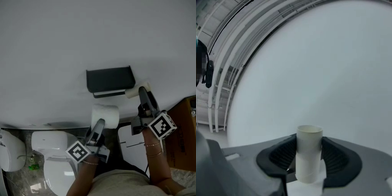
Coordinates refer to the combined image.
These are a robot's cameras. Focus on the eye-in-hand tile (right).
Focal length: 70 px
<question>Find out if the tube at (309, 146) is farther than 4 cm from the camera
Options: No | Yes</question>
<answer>Yes</answer>
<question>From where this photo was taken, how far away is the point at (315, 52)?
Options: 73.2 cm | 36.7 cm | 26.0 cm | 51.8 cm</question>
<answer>26.0 cm</answer>
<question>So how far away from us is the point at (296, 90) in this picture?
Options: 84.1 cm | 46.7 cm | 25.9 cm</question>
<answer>25.9 cm</answer>
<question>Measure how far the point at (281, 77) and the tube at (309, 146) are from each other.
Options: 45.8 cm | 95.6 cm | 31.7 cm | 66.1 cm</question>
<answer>31.7 cm</answer>
